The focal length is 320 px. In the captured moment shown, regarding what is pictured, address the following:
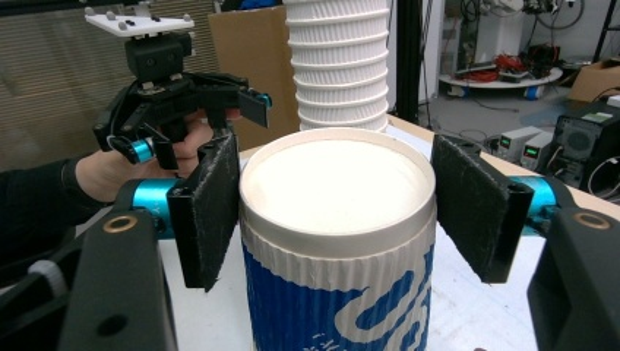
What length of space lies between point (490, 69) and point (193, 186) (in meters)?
3.14

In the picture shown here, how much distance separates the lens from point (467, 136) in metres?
2.10

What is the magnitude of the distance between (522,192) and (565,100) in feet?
10.17

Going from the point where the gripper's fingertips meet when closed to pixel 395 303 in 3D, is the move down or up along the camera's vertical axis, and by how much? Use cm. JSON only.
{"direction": "down", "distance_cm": 2.8}

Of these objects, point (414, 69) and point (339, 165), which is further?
point (414, 69)

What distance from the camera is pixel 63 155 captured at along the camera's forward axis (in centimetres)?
229.2

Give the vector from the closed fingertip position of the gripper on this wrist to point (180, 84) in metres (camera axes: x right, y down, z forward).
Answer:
(-0.127, -0.089, 0.176)

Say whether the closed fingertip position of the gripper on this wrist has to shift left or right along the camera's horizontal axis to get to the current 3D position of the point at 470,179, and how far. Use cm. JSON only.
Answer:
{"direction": "right", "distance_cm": 3.3}

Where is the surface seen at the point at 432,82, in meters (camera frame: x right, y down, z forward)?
(0.921, -0.697, 2.396)

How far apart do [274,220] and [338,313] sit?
0.03 meters

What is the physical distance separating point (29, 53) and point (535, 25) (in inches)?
160.73

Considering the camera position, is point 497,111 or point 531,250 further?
point 497,111

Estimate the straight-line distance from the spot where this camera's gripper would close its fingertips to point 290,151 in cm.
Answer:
2.3

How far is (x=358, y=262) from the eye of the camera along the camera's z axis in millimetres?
78

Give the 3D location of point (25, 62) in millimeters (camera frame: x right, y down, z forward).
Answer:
(-1802, -714, 2001)

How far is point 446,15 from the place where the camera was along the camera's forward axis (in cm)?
293.4

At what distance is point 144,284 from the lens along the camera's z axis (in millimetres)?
52

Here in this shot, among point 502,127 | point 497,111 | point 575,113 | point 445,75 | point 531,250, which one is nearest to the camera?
point 531,250

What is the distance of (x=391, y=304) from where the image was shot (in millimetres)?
85

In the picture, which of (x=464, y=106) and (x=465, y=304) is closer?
(x=465, y=304)

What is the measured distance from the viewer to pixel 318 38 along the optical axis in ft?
0.73

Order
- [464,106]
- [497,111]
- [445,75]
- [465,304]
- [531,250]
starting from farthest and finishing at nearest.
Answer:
[445,75]
[464,106]
[497,111]
[531,250]
[465,304]

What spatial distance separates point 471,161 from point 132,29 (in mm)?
267

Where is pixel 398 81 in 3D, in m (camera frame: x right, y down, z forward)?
(0.402, -0.426, 1.445)

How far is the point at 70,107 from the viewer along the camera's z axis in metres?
2.21

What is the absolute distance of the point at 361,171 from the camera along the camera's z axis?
101 millimetres

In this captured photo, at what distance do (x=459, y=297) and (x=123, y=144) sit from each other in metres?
0.33
